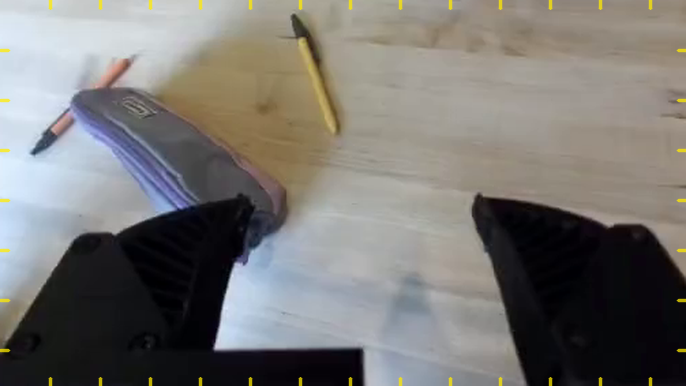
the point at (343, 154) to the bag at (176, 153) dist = 15.0 centimetres
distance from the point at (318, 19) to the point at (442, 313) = 32.1 centimetres
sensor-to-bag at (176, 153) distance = 41.7 centimetres
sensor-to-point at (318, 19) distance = 52.2 centimetres
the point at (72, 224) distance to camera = 53.5 centimetres
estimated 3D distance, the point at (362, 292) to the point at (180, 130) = 21.8 centimetres
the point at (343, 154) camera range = 47.7 centimetres
